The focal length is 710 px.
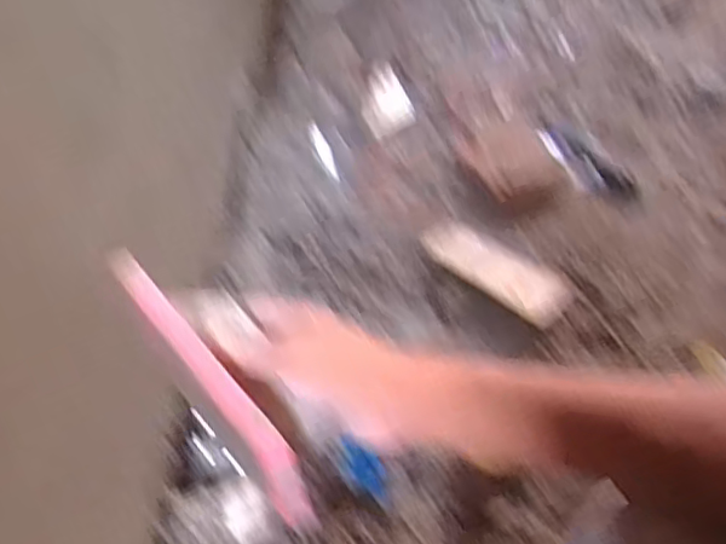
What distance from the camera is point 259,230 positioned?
1.01 meters

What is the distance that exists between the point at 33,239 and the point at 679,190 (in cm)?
85.0

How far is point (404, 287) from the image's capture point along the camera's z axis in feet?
3.17

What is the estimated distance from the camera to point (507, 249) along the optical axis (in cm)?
96.2

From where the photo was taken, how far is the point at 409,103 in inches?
45.78

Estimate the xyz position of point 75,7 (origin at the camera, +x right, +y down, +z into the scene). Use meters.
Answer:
(-0.244, -0.223, 0.617)

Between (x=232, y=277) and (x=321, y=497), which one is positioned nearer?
(x=321, y=497)

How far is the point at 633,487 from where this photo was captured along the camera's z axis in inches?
14.81

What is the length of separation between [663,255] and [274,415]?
74.6cm

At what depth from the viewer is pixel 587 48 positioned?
4.008 ft

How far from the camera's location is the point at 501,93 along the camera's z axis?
1.15 metres

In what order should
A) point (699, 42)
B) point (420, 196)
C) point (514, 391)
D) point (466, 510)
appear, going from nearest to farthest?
point (514, 391) < point (466, 510) < point (420, 196) < point (699, 42)

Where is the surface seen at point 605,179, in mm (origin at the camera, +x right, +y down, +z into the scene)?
(348, -131, 1036)

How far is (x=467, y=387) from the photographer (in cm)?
38.8

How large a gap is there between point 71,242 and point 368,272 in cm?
44.4

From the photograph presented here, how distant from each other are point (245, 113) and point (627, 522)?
84.0 cm

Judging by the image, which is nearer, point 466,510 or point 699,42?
point 466,510

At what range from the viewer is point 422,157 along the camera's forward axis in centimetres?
109.3

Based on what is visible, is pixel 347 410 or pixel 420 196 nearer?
pixel 347 410

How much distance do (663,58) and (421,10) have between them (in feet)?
1.37

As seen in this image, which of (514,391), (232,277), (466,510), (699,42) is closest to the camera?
(514,391)

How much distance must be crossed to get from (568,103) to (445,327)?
44.5 centimetres

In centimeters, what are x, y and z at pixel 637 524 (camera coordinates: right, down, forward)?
(14.7, 13.6, 37.8)
